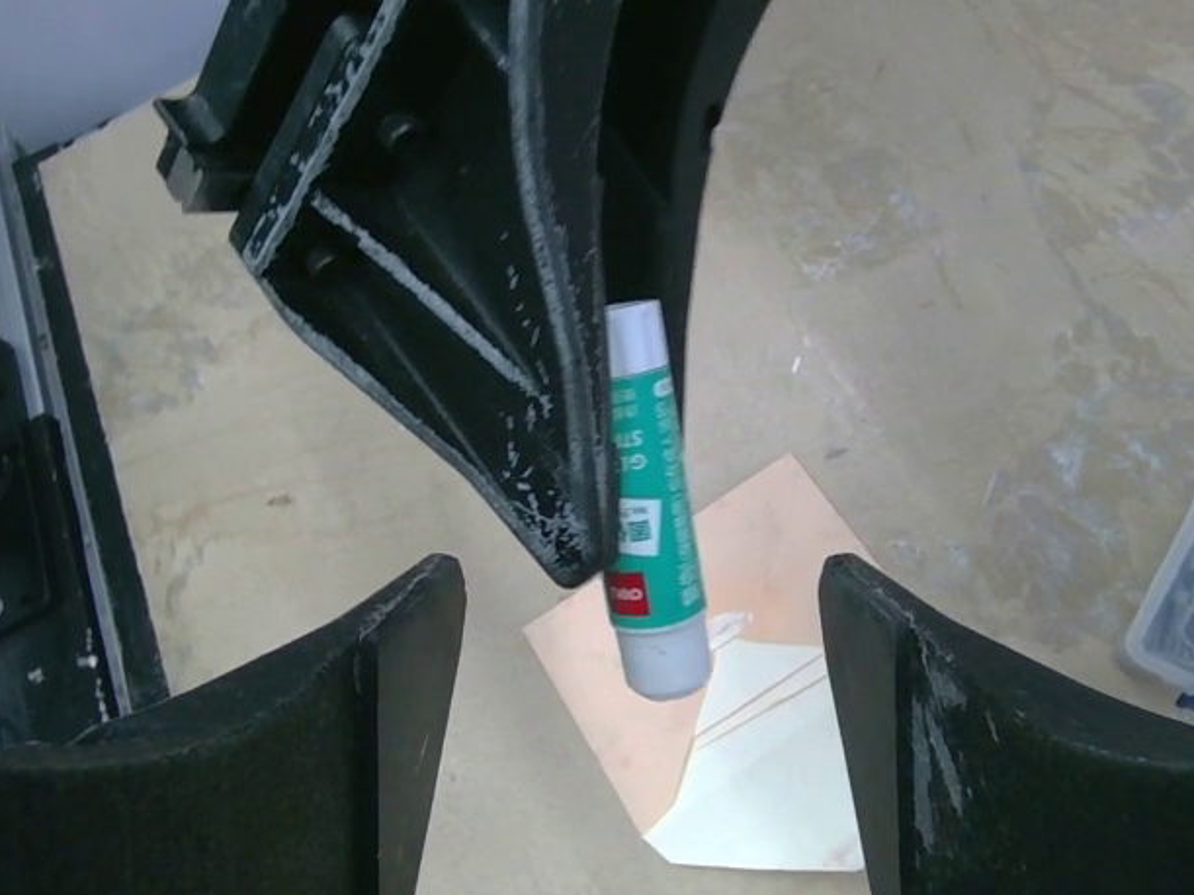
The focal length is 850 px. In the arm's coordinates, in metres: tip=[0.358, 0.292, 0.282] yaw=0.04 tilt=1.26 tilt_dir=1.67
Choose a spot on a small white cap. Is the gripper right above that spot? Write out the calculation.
Small white cap: pixel (667, 655)
Where the gripper would land: (652, 649)
Error right in the picture ~ 0.002 m
Error up in the picture ~ -0.001 m
Picture right, in the arm's axes = (cos(yaw), sin(yaw)) = (cos(0.04), sin(0.04)) = (0.999, 0.040)
Picture up, in the arm's axes = (-sin(yaw), cos(yaw)) = (-0.040, 0.999)
Move = error right * picture right + error up * picture up = 0.002 * (0.999, 0.040) + (-0.001) * (-0.040, 0.999) = (0.002, -0.001) m
Goal = tip + move = (0.358, 0.292) + (0.002, -0.001) = (0.360, 0.291) m
Distance to move = sqrt(0.002**2 + (-0.001)**2) = 0.002 m
Lined up (within 0.02 m)? 0.002 < 0.02, so yes
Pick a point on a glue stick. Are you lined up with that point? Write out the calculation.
Glue stick: pixel (655, 577)
Where the gripper would land: (652, 649)
Error right in the picture ~ 0.001 m
Error up in the picture ~ 0.011 m
Picture right, in the arm's axes = (cos(yaw), sin(yaw)) = (cos(0.04), sin(0.04)) = (0.999, 0.040)
Picture up, in the arm's axes = (-sin(yaw), cos(yaw)) = (-0.040, 0.999)
Move = error right * picture right + error up * picture up = 0.001 * (0.999, 0.040) + 0.011 * (-0.040, 0.999) = (0.001, 0.011) m
Goal = tip + move = (0.358, 0.292) + (0.001, 0.011) = (0.359, 0.303) m
Distance to move = sqrt(0.001**2 + 0.011**2) = 0.011 m
Lined up (within 0.02 m)? 0.011 < 0.02, so yes
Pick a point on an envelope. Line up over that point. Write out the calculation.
Envelope: pixel (724, 770)
Where the gripper would land: (652, 649)
Error right in the picture ~ -0.010 m (measured in the arm's xy plane; from this camera angle, the point appears right of the landing spot)
Error up in the picture ~ 0.004 m
Picture right, in the arm's axes = (cos(yaw), sin(yaw)) = (cos(0.04), sin(0.04)) = (0.999, 0.040)
Picture up, in the arm's axes = (-sin(yaw), cos(yaw)) = (-0.040, 0.999)
Move = error right * picture right + error up * picture up = -0.010 * (0.999, 0.040) + 0.004 * (-0.040, 0.999) = (-0.010, 0.004) m
Goal = tip + move = (0.358, 0.292) + (-0.010, 0.004) = (0.348, 0.296) m
Distance to move = sqrt((-0.010)**2 + 0.004**2) = 0.011 m
Lined up before the move (within 0.02 m)? 0.011 < 0.02, so yes
